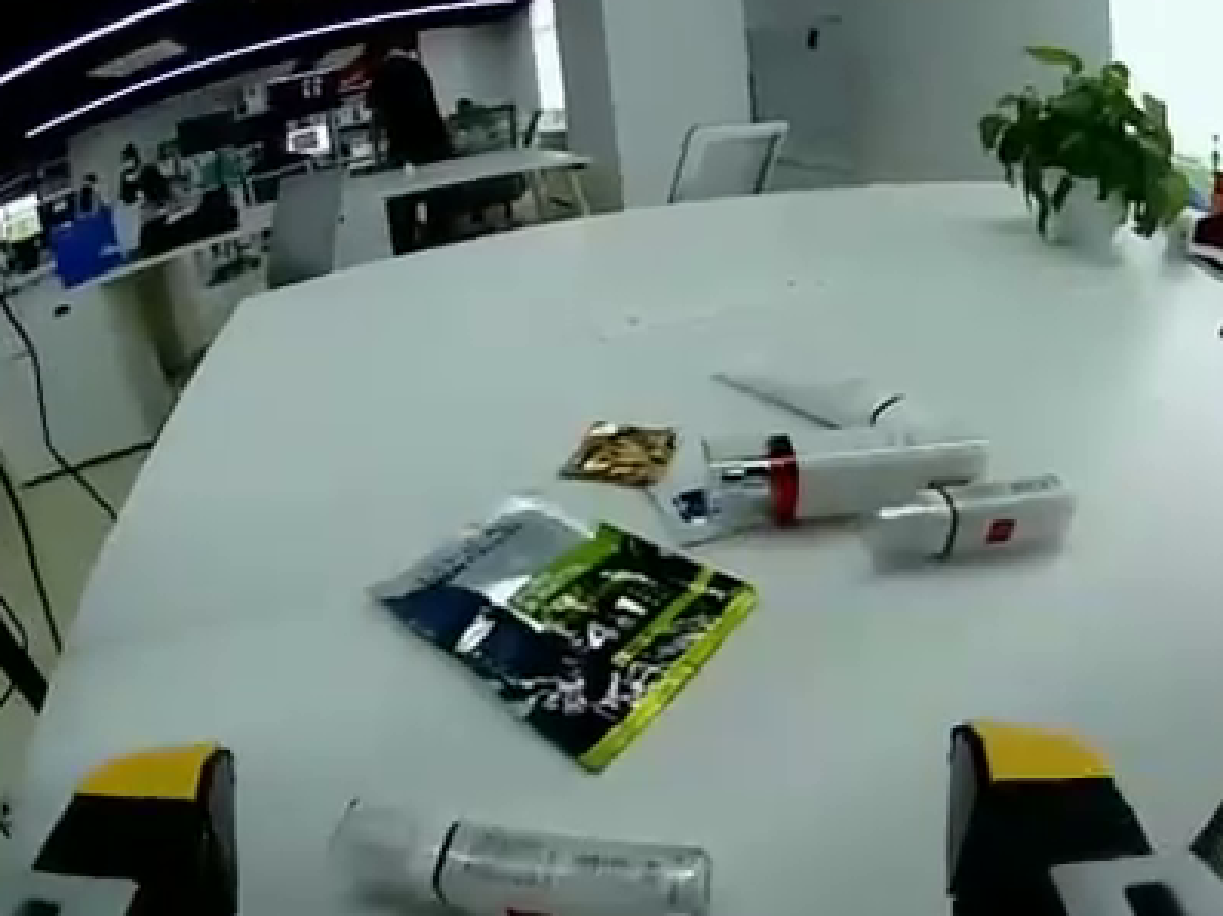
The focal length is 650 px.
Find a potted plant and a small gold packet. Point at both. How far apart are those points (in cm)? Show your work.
Potted plant: pixel (1089, 152), depth ~ 69.3 cm
Small gold packet: pixel (619, 453), depth ~ 42.2 cm
Offset across the image ~ 86.6 cm
Depth offset = 69.3 - 42.2 = 27.1 cm
Distance = sqrt(offset across the image**2 + depth offset**2) = sqrt(86.6**2 + 27.1**2) = 90.7 cm
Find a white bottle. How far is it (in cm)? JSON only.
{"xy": [579, 889], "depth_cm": 15.9}
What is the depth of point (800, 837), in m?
0.189
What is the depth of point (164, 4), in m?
3.131
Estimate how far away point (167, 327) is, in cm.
242.9
